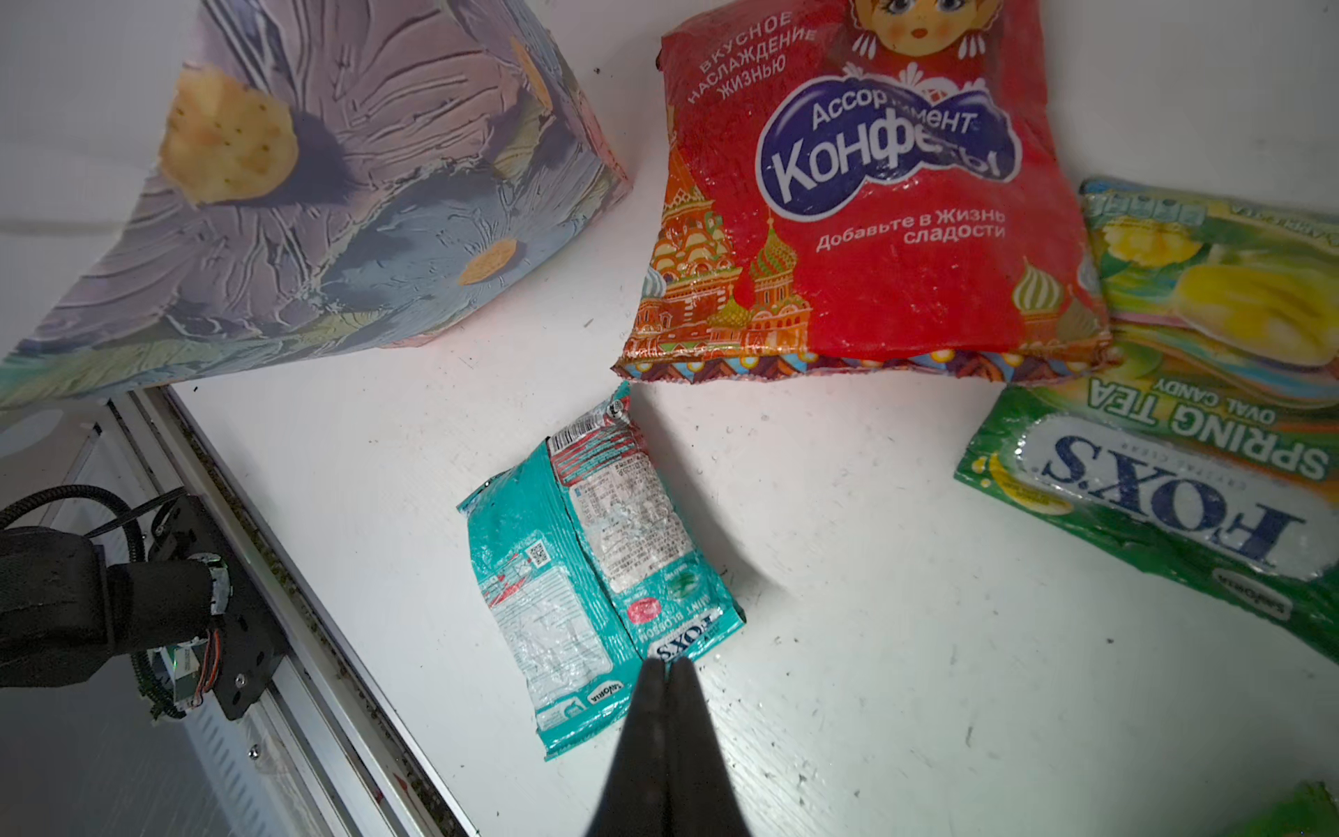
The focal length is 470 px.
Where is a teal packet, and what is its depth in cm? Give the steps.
Location: (602, 588)
Opposite edges: (494, 617), (682, 524)
Size in the image = sqrt((682 - 494)^2 + (617 - 524)^2) = 210 px
True size: about 11.7 cm
Depth = focal length * true size / size in the image = 470 * 11.7 / 210 = 26.2 cm
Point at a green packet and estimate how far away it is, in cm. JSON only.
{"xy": [1178, 455], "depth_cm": 18.4}
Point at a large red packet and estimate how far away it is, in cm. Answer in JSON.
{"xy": [872, 222], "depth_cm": 21.4}
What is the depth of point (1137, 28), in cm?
24.1
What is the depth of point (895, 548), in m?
0.239
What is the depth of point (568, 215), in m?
0.284
